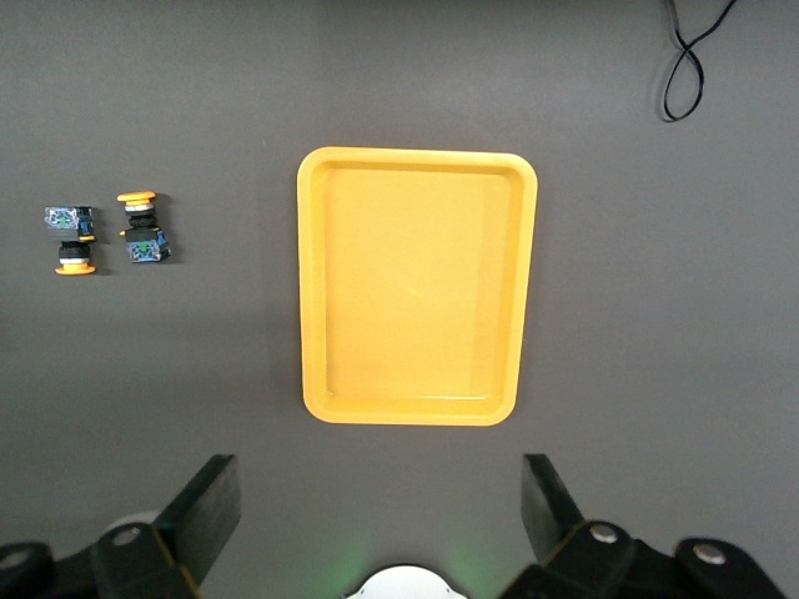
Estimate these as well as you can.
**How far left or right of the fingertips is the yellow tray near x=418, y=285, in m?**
right: 0.034 m

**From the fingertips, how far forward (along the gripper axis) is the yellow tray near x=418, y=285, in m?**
0.433 m

